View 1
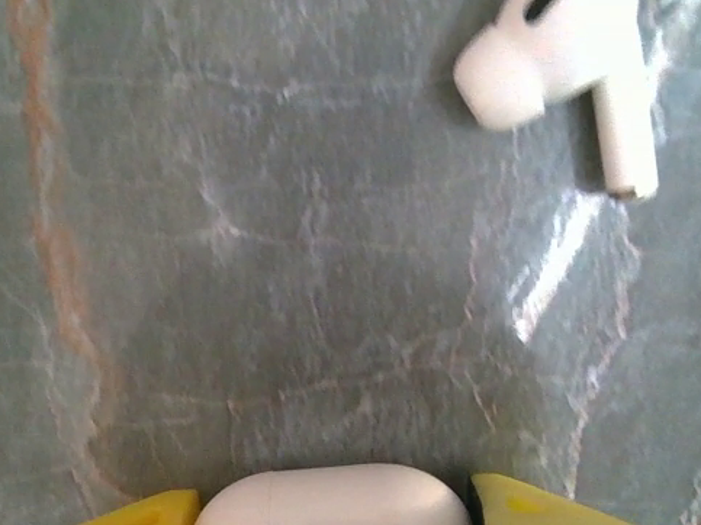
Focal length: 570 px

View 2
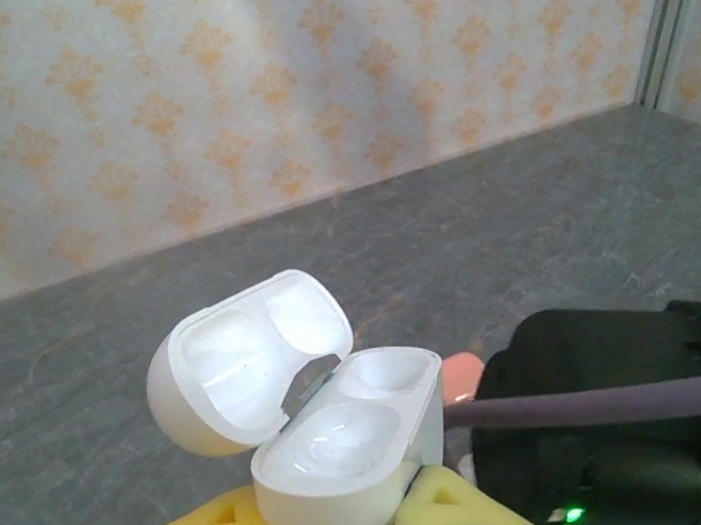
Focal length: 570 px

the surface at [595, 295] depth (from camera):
580 millimetres.
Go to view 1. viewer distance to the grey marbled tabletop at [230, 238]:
83 millimetres.
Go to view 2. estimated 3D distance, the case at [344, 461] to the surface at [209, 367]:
24 millimetres.
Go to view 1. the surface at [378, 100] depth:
80 millimetres.
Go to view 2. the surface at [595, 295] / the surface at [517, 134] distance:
402 millimetres.
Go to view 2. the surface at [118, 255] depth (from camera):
710 millimetres.
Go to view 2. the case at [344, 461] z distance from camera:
80 millimetres.
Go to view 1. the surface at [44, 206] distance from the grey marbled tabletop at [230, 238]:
27 millimetres.
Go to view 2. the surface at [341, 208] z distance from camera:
766 millimetres.
